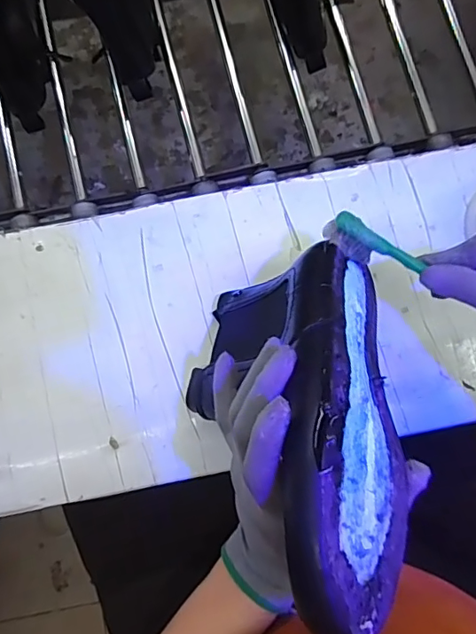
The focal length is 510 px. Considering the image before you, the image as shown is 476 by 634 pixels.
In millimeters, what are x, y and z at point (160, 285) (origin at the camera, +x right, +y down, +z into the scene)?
(-67, -27, 431)

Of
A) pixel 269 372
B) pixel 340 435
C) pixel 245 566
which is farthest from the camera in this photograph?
pixel 245 566

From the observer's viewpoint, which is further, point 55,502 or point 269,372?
point 55,502

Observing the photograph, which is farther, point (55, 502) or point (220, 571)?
point (55, 502)

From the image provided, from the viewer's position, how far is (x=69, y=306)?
0.422 meters

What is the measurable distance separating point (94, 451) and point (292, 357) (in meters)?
0.213

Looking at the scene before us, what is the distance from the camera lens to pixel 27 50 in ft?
1.517

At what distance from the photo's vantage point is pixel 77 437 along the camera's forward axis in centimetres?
40.4

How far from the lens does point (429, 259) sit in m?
0.351

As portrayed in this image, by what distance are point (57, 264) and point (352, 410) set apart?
28.5 cm

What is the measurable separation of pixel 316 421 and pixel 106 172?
20.42 inches

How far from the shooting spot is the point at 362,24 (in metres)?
0.688

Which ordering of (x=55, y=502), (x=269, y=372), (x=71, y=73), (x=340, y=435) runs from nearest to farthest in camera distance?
(x=340, y=435), (x=269, y=372), (x=55, y=502), (x=71, y=73)

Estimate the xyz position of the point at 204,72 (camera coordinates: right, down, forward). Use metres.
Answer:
(-0.046, -0.330, 0.673)

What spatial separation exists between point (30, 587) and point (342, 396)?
112.7cm

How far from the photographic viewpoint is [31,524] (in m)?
1.082

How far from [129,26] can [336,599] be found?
18.14 inches

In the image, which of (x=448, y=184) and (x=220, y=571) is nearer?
(x=220, y=571)

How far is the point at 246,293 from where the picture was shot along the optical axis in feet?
1.325

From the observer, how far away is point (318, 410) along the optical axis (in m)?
0.248

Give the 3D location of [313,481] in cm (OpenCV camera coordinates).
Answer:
(3.3, 7.4, 23.5)

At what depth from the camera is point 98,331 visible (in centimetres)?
42.2

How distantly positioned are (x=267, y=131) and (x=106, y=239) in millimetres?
333
